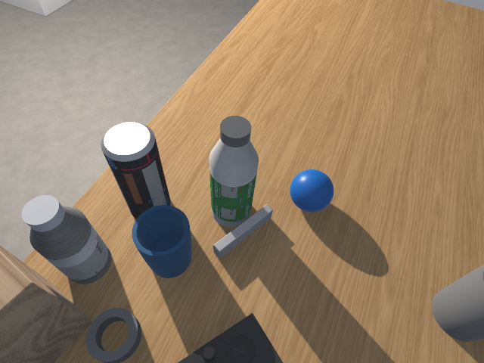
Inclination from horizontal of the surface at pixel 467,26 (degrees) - 0°
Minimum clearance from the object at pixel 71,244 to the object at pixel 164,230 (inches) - 1.6 in
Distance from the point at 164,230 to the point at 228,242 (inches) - 3.0 in
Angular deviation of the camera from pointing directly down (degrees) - 35°
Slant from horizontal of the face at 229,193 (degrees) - 90°
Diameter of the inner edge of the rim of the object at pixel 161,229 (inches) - 1.9 in
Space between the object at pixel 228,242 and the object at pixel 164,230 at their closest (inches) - 1.0 in
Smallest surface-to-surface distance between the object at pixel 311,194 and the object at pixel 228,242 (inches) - 1.2 in
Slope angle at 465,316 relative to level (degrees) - 88°
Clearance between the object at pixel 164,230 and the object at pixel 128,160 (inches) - 0.9 in
